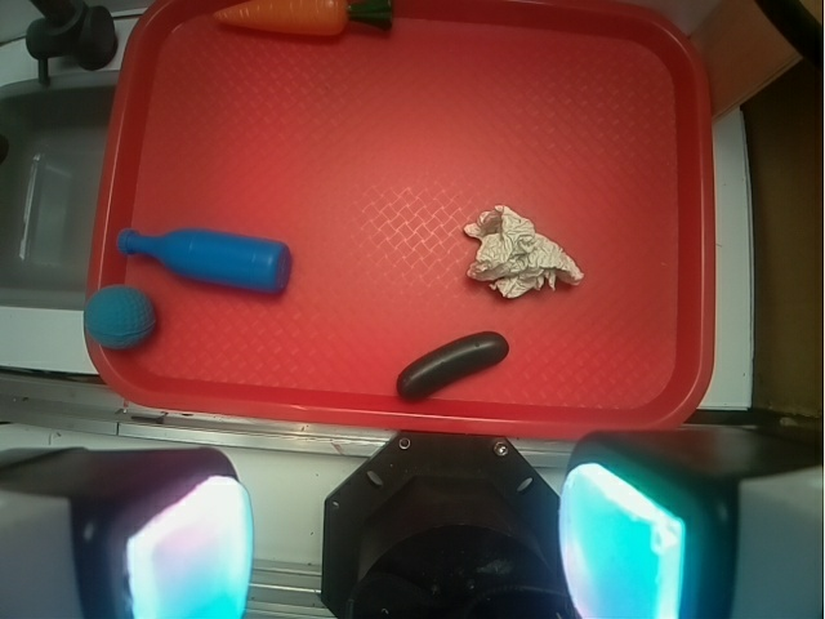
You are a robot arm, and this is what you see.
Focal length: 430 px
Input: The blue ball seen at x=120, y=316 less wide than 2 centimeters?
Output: No
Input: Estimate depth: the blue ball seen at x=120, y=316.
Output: 25.5 centimeters
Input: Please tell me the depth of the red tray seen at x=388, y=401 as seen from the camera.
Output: 27.4 centimeters
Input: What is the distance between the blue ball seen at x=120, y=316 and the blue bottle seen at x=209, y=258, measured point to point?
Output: 6.6 centimeters
